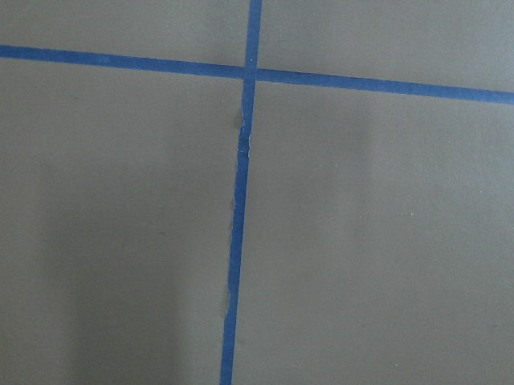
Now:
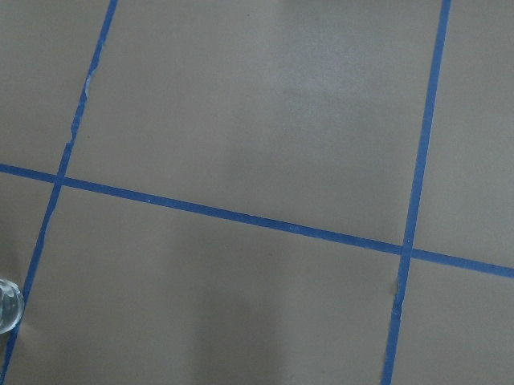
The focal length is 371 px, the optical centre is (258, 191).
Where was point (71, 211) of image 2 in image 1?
out of view
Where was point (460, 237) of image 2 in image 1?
[314, 47]
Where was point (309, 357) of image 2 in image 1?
[142, 217]
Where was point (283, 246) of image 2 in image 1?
[92, 85]
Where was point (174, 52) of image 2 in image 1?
out of view
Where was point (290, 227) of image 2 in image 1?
[97, 59]
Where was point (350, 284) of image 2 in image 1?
[184, 122]
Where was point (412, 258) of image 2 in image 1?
[257, 81]
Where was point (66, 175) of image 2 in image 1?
out of view
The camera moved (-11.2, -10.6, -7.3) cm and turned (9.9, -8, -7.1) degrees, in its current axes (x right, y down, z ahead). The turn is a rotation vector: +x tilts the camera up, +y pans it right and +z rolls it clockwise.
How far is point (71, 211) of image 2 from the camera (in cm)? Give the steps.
In image 1: out of view, so can't triangulate
Depth ≈ 43.0 cm
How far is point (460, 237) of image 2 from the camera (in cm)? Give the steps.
In image 1: (314, 47)
Lens distortion: small
Without the rotation = (314, 47) rotated by (-9.9, 8, 7.1) degrees = (378, 124)
Disparity in y = 124 - 237 = -113 px
Pixels from centre = 124 - 191 = -67 px
Depth = (focal length * move down - pixels from centre * move ahead) / disparity = (371 * (-10.6) - (-67) * (-7.3)) / (-113) = (-3932.6 - 489.1) / (-113) = -4421.7 / (-113) = 39.1 cm
